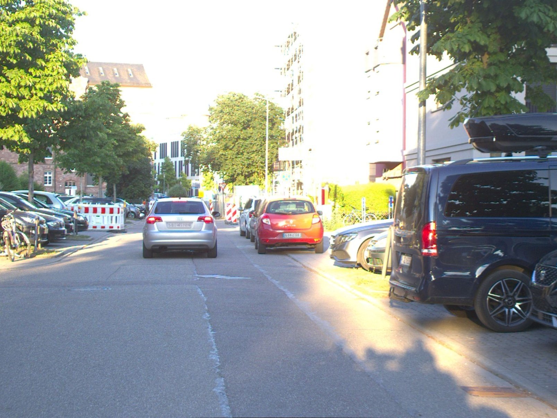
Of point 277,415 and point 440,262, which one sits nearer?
point 277,415

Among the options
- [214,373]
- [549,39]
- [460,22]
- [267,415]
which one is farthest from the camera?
[460,22]

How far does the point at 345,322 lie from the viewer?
14.9 metres

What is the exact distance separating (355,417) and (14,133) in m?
21.6

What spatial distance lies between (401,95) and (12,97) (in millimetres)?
42961

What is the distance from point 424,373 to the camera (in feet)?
35.3

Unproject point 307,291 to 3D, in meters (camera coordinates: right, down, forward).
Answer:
(0.48, 1.35, 19.56)

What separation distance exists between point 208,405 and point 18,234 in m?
18.2

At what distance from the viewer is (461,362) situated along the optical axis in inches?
457

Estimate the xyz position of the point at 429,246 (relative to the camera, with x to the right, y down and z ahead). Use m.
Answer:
(1.67, 0.41, 13.25)

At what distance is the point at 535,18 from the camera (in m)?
17.3

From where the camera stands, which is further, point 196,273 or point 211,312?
point 196,273

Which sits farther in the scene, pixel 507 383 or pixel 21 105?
pixel 21 105

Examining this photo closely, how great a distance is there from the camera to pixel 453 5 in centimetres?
1808

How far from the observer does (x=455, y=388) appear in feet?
32.8

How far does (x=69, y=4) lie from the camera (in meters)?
28.8

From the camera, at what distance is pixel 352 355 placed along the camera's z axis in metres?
11.8

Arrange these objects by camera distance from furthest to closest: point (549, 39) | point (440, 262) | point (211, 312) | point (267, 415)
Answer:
point (549, 39) > point (211, 312) > point (440, 262) > point (267, 415)

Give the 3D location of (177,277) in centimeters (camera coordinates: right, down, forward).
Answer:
(-188, 127, 2209)

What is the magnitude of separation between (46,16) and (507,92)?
42.9 feet

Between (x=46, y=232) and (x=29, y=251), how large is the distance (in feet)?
7.23

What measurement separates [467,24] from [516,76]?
111 centimetres

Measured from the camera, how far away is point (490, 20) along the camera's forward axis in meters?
18.4
